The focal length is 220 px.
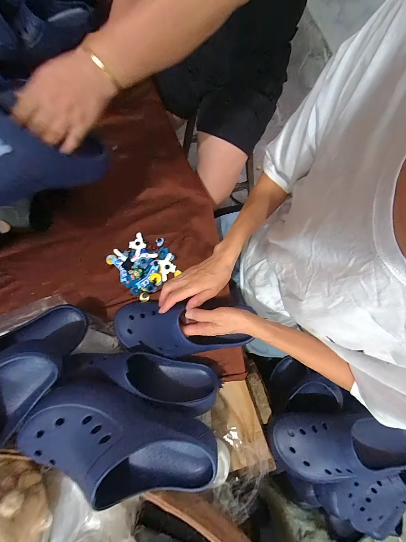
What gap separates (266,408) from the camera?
47.9 cm

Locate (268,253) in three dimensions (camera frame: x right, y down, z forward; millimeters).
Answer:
(126, -34, 424)

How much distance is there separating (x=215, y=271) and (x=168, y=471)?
1.042ft

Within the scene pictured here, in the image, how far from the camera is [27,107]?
306 millimetres

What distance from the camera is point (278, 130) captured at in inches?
52.76

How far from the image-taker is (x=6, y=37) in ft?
1.87

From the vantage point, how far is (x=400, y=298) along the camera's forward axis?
0.600ft

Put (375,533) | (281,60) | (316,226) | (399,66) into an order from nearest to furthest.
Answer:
(399,66) → (316,226) → (375,533) → (281,60)

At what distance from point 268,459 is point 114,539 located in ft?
0.94

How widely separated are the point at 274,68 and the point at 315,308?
0.69m

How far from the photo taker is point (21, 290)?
52.0 cm

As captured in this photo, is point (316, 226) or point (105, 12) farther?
point (105, 12)

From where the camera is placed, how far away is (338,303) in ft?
0.80

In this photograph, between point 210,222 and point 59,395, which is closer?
point 59,395

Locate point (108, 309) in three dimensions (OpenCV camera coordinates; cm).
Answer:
(-21.5, 8.7, 50.1)

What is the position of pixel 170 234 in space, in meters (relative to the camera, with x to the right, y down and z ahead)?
(-0.079, -0.088, 0.529)

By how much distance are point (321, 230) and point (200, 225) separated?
0.33 metres

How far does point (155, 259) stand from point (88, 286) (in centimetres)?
17.2

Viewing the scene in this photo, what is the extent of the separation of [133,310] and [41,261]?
0.945ft

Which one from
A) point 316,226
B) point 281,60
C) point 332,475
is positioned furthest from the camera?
point 281,60

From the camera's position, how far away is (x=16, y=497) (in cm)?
33.0

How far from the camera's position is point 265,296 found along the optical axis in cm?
49.7

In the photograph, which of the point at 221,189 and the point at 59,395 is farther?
the point at 221,189
